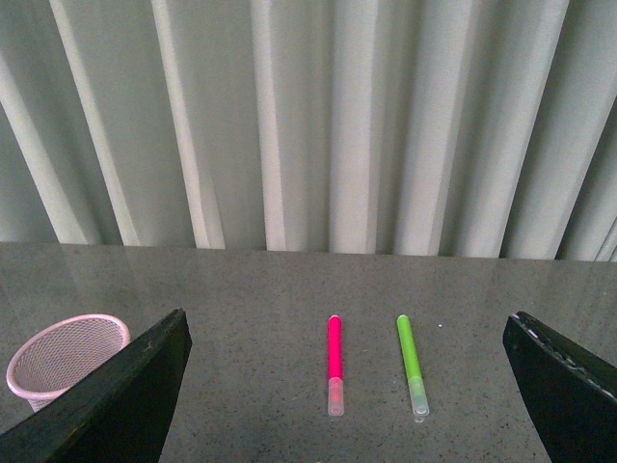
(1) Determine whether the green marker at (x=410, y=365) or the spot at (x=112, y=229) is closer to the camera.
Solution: the green marker at (x=410, y=365)
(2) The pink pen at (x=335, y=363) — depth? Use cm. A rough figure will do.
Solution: 43 cm
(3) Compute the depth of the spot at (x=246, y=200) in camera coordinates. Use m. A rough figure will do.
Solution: 0.66 m
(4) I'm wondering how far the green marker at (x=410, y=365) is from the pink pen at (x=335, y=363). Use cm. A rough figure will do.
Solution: 8 cm
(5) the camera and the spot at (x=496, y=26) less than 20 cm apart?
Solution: no
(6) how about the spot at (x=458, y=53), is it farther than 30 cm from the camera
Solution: yes
